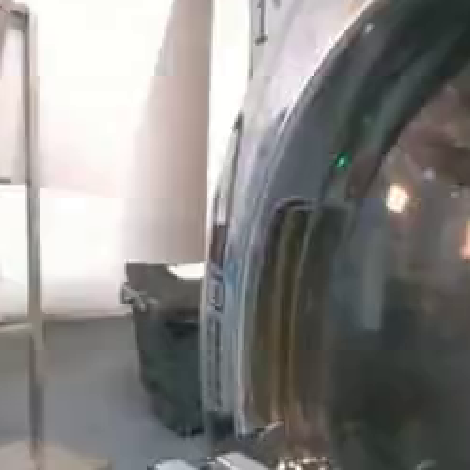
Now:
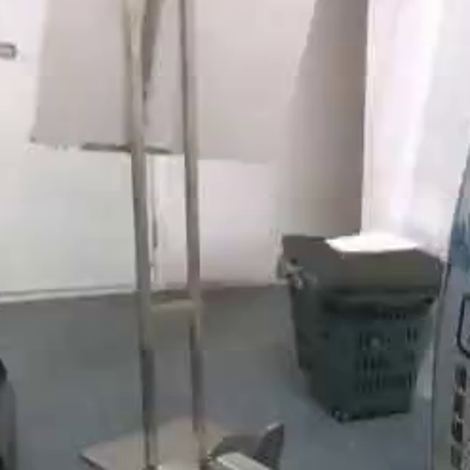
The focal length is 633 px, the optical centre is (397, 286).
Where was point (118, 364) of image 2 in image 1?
out of view
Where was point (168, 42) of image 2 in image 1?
[10, 79]
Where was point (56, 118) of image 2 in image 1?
out of view
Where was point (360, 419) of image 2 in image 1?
[201, 433]
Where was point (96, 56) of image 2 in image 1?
out of view
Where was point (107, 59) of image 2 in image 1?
out of view
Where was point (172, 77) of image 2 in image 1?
[14, 111]
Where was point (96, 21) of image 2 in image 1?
out of view
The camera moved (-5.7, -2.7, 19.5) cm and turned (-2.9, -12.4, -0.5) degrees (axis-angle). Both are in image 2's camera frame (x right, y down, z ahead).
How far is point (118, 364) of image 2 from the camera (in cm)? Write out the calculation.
In image 1: out of view, so can't triangulate
Estimated depth ≈ 190.7 cm
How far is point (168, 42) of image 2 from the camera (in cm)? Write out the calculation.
In image 1: (10, 79)
Lens distortion: too large to triangulate
Estimated depth ≈ 131.5 cm
